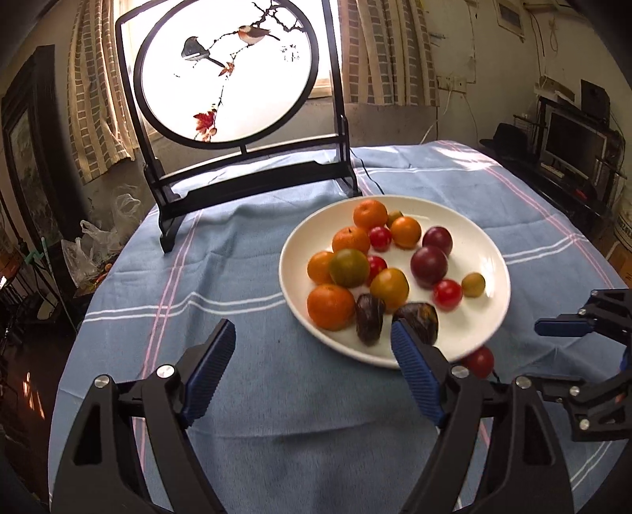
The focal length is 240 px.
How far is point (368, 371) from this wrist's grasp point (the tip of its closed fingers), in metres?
0.092

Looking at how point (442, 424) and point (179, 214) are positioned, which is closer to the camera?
point (442, 424)

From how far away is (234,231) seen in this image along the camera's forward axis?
36.1 cm

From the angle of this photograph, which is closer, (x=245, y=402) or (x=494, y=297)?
(x=245, y=402)

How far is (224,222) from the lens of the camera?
0.390m

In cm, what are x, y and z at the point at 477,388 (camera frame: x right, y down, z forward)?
(5.5, 4.2, 5.8)

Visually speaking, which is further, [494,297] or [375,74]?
[375,74]

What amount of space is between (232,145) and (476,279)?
390mm

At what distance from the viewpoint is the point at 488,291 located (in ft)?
0.681

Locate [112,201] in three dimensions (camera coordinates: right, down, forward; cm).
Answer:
(-93.1, -27.4, 82.0)

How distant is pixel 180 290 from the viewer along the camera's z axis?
0.283 m

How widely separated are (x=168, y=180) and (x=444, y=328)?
0.457m

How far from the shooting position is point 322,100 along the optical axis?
89.2 centimetres

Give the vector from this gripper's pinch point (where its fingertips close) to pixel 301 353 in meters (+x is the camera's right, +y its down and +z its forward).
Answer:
(-0.009, 0.048, 0.073)

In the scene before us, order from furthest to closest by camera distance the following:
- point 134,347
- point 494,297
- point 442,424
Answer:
point 134,347, point 494,297, point 442,424

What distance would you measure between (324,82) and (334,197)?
2.585 ft

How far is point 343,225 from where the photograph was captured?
32.3cm

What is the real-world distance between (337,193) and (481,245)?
0.877 ft

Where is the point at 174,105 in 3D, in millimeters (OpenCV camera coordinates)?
(-215, -241, 276)

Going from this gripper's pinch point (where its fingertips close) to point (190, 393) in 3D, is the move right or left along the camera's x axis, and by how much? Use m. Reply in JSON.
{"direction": "left", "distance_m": 0.040}

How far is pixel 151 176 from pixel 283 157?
0.347 m

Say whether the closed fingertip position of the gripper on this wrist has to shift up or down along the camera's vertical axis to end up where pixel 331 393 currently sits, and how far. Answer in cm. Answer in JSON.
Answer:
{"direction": "down", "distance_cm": 7.2}

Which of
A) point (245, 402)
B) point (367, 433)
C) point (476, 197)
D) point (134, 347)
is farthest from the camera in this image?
point (476, 197)

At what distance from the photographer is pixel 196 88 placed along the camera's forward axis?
273 millimetres

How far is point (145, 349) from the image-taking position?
0.702ft

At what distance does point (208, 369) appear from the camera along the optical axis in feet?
0.265

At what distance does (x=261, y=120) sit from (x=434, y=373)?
15.63 inches
